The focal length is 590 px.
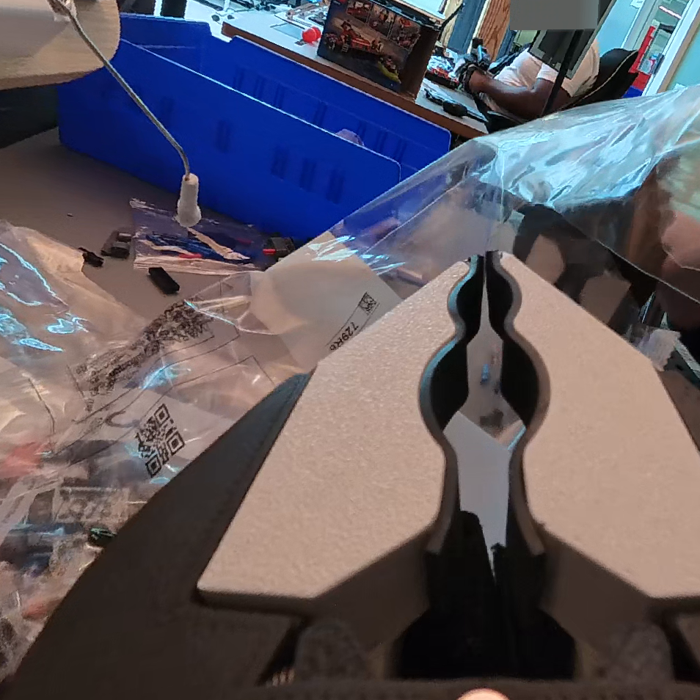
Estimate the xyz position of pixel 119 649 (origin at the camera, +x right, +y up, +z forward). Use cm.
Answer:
(-2.1, -2.9, 6.7)

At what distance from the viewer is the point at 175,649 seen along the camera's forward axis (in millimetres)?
66

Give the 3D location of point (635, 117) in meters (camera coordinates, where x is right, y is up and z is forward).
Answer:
(0.105, 0.086, 0.194)

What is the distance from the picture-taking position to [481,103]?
1960 millimetres

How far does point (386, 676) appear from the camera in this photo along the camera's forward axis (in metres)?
0.217

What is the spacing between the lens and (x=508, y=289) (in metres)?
0.113

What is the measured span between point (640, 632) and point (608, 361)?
0.149ft

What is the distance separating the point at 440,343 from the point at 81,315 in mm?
282

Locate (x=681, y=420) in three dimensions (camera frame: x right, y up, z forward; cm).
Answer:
(4.8, -1.0, 7.7)

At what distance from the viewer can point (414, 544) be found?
0.070m

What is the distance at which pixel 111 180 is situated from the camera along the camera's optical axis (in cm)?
51.1

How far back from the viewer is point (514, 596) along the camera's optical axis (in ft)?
0.815

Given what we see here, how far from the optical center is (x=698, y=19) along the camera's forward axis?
336.7cm

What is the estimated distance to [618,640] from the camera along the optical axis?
0.207 feet
